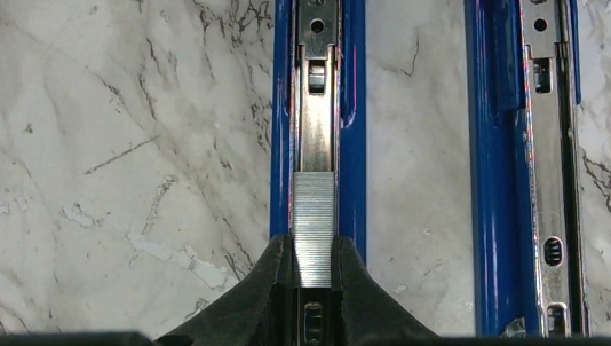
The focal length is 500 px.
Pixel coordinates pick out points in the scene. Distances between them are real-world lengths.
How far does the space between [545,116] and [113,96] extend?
152 millimetres

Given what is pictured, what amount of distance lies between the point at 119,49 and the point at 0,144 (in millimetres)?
59

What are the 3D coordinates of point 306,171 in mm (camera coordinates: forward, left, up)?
(154, 0, 0)

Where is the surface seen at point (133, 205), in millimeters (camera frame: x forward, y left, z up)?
(191, 65, -12)

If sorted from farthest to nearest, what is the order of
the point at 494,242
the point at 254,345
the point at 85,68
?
the point at 85,68 → the point at 494,242 → the point at 254,345

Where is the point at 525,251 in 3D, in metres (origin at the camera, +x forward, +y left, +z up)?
(0.157, -0.072, -0.026)

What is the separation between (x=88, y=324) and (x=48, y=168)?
0.062 meters

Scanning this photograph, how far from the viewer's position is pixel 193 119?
0.616 feet

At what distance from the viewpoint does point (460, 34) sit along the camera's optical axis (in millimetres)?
178

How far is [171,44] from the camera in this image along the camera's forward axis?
0.187 m

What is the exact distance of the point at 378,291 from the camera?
0.319ft

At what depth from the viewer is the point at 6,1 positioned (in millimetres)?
192

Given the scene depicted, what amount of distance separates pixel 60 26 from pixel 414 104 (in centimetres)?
13.5

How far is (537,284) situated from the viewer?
15.3 centimetres

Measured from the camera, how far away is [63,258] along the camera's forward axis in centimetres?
19.5

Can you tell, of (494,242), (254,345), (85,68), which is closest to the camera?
(254,345)

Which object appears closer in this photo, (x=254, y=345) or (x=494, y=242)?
(x=254, y=345)

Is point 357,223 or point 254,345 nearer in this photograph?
point 254,345

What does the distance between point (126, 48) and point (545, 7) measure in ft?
0.479

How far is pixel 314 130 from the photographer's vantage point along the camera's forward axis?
6.11 inches

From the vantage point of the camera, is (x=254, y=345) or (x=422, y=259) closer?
(x=254, y=345)

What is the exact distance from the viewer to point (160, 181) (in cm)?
19.0

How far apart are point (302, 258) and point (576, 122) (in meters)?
0.092
